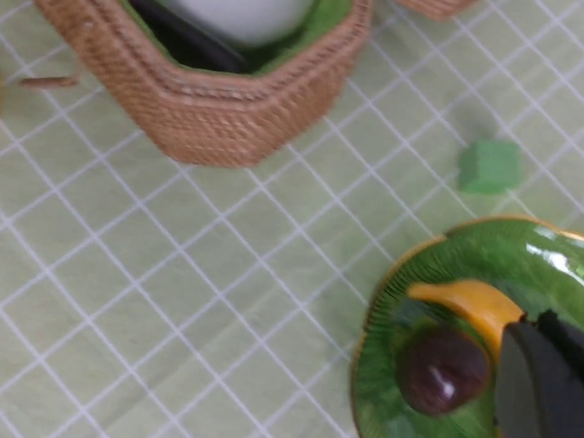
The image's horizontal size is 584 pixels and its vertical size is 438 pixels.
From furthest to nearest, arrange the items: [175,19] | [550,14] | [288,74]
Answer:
[550,14] > [175,19] > [288,74]

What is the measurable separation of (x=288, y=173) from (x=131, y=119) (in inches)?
5.06

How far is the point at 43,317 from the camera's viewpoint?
15.95 inches

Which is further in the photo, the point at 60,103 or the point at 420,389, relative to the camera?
the point at 60,103

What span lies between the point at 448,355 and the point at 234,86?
21.8cm

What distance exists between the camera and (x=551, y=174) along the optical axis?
1.571ft

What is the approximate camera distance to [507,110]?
0.49 metres

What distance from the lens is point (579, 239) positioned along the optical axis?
423mm

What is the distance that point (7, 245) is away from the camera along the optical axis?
41.6 cm

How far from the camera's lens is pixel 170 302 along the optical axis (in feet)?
1.37

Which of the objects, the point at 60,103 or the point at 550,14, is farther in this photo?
the point at 550,14

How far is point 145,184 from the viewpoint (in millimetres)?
439

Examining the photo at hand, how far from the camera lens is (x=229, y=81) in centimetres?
33.9

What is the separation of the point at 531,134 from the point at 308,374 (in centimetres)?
27.8

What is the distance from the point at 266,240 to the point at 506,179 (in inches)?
7.50

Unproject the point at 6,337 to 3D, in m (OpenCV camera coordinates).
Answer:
(-0.194, 0.081, 0.399)

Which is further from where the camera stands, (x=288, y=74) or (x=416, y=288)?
(x=416, y=288)

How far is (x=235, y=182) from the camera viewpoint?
1.468ft

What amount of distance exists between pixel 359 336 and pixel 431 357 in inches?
1.99

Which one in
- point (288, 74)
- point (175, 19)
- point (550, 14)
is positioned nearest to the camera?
point (288, 74)

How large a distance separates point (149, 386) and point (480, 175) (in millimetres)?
287

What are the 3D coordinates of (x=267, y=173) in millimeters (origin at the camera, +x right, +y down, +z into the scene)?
(-19, -36, 453)

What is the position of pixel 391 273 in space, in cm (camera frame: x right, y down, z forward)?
(7.0, 3.9, 40.1)
